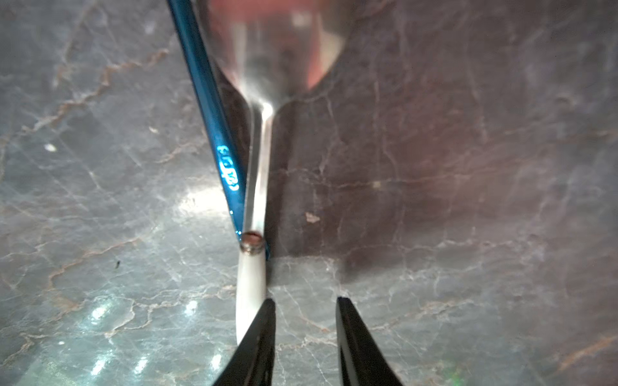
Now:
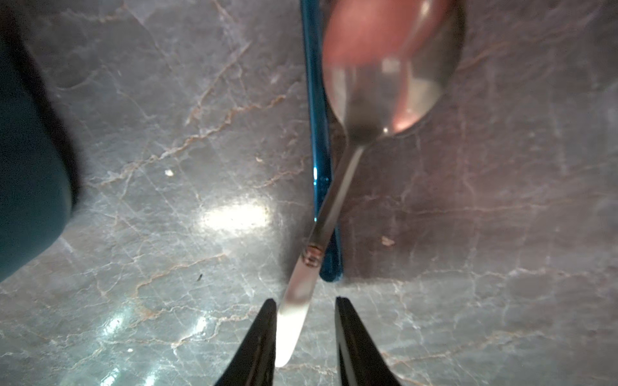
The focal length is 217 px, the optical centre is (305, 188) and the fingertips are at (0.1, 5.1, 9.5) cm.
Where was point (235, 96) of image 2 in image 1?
[106, 51]
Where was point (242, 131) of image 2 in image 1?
[126, 95]
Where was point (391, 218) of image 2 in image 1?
[312, 193]
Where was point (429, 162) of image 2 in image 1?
[344, 130]
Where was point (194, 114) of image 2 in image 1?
[61, 74]
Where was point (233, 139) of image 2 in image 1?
[117, 105]
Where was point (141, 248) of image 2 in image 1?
[41, 236]
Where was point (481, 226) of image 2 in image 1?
[406, 198]
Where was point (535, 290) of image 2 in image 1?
[463, 261]
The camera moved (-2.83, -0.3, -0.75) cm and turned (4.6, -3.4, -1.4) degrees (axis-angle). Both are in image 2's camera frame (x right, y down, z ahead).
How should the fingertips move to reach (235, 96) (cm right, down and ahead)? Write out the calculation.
In image 1: (106, 51)
Lens distortion: small
With the camera's turn undone = (106, 51) rotated by (-4.6, 3.4, 1.4) degrees = (139, 76)
Parallax in x = 139 - 235 = -96 px
Pixels from centre = 139 - 305 = -166 px
Depth = (focal length * move right - pixels from centre * move ahead) / parallax = (217 * (-2.83) - (-166) * (-0.75)) / (-96) = (-614.11 - 124.5) / (-96) = -738.61 / (-96) = 7.7 cm
Right of the camera: about -2.5 cm
Down from the camera: about -3.0 cm
Offset = (right, down, depth) - fingertips = (-2.5, -3.0, 7.7) - (0.1, 5.1, 9.5) = (-2.6, -8.1, -1.8) cm
Is that point where the fingertips would close? no
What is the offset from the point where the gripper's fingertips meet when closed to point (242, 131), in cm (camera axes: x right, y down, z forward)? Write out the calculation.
In image 1: (126, 95)
Lens distortion: small
With the camera's turn undone = (126, 95) rotated by (-4.6, 3.4, 1.4) degrees = (153, 115)
Parallax in x = 153 - 242 = -89 px
Pixels from centre = 153 - 305 = -152 px
Depth = (focal length * move right - pixels from centre * move ahead) / parallax = (217 * (-2.83) - (-152) * (-0.75)) / (-89) = (-614.11 - 114) / (-89) = -728.11 / (-89) = 8.2 cm
Right of the camera: about -2.4 cm
Down from the camera: about -2.0 cm
Offset = (right, down, depth) - fingertips = (-2.4, -2.0, 8.2) - (0.1, 5.1, 9.5) = (-2.5, -7.1, -1.3) cm
Is that point where the fingertips would close? no
